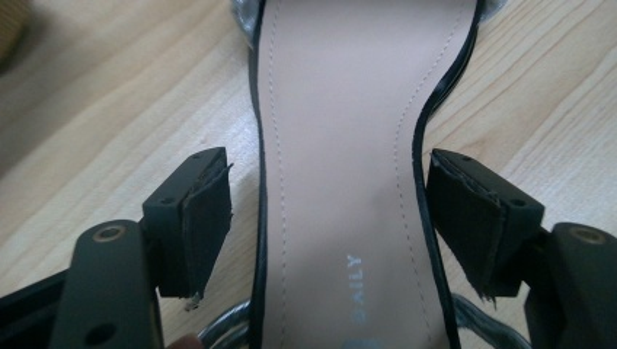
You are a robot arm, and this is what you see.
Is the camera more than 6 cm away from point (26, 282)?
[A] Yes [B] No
[A] Yes
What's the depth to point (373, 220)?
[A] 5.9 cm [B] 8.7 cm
[B] 8.7 cm
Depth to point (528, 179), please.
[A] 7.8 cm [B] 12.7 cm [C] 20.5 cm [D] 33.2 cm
[B] 12.7 cm
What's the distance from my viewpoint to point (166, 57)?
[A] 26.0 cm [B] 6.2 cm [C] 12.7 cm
[C] 12.7 cm
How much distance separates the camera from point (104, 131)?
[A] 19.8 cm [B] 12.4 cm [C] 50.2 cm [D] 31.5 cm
[B] 12.4 cm
